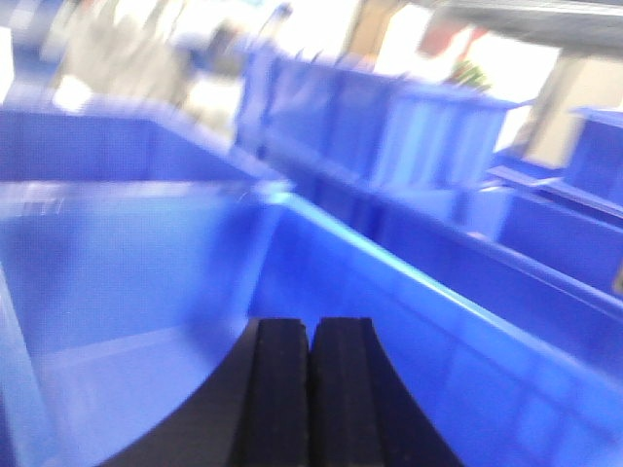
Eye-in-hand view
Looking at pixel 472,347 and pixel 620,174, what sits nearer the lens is pixel 472,347.
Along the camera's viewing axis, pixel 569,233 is 75.5 centimetres out.
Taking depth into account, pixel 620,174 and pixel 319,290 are 64.5 centimetres apart.
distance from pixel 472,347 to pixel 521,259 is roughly 19.2 centimetres
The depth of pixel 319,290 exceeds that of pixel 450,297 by 11.2 centimetres.
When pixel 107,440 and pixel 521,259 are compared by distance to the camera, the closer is pixel 107,440.
